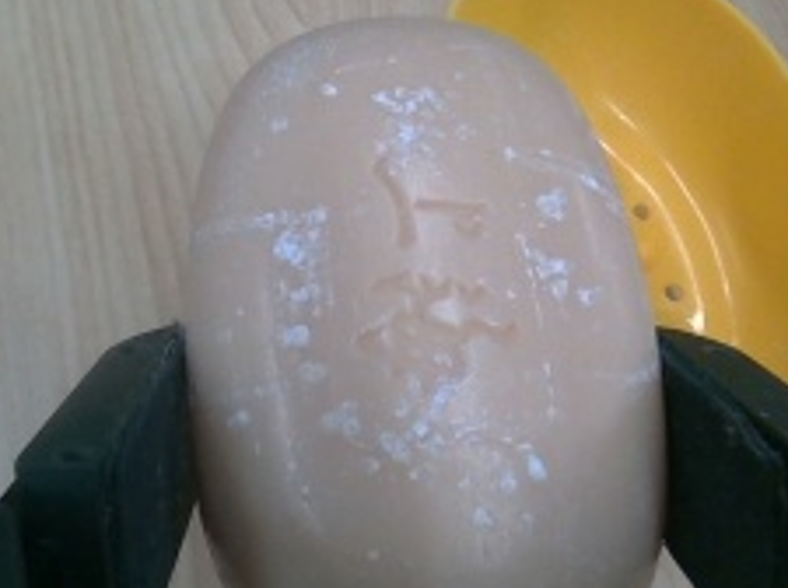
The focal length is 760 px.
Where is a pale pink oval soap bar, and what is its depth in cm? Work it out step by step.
Pixel: (422, 337)
Edges: (194, 379), (651, 339)
Span in the image = sqrt((651 - 194)**2 + (379 - 339)**2) = 459 px
Actual span ~ 5.0 cm
Distance from the camera = focal length * actual span / span in the image = 760 * 5.0 / 459 = 8.3 cm
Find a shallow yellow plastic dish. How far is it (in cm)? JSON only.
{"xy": [761, 257], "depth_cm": 15.6}
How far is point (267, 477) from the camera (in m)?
0.077
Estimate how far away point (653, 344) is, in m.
0.084
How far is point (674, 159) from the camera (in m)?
0.168
